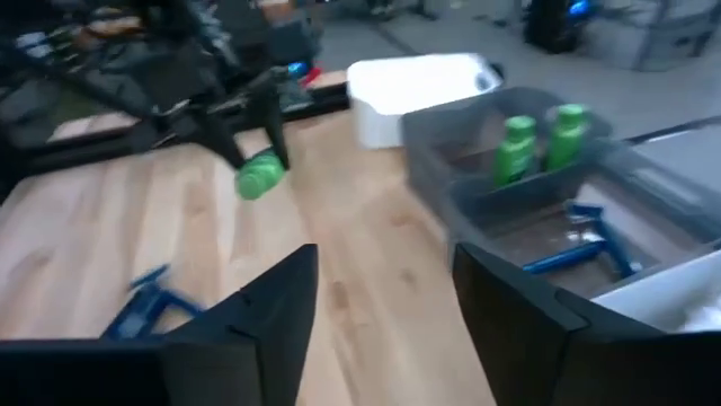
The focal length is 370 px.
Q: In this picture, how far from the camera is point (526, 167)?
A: 0.381 m
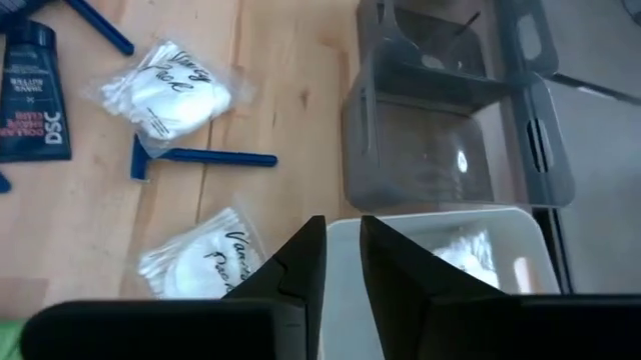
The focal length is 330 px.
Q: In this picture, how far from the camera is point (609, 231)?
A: 1.648 m
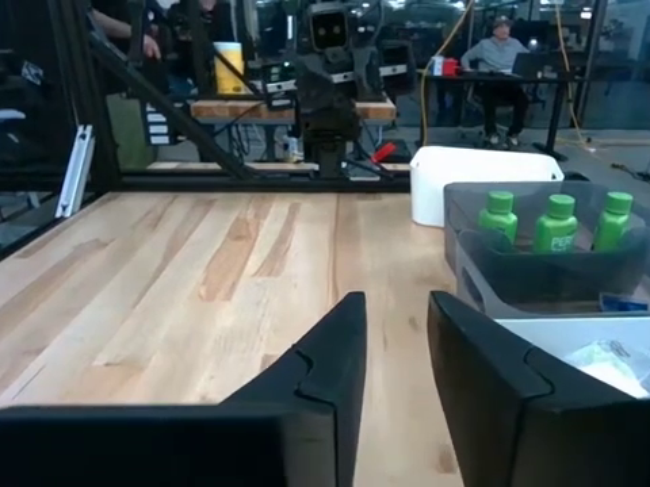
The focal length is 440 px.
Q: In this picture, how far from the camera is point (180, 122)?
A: 0.706 m
